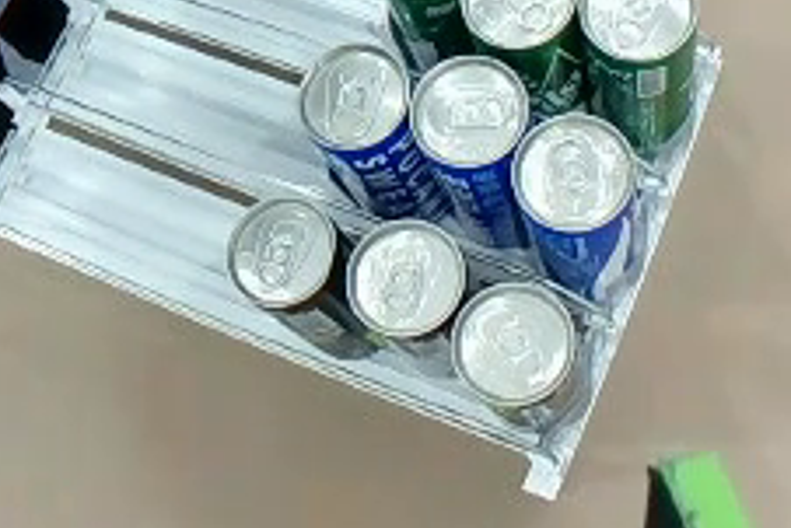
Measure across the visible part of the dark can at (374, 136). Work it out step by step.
Physical size ~ 3.8 cm
Opposite edges: (325, 153), (408, 126)
Apparent size = sqrt((408 - 325)**2 + (153 - 126)**2) = 87 px
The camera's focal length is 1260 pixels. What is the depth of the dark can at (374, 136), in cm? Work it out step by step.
Depth = focal length * physical size / apparent size = 1260 * 3.8 / 87 = 55.0 cm
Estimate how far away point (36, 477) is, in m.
0.668
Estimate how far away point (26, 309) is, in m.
0.709
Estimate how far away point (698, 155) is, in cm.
64.5
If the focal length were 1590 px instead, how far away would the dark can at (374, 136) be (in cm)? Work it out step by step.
Depth = focal length * physical size / apparent size = 1590 * 3.8 / 87 = 69.4 cm
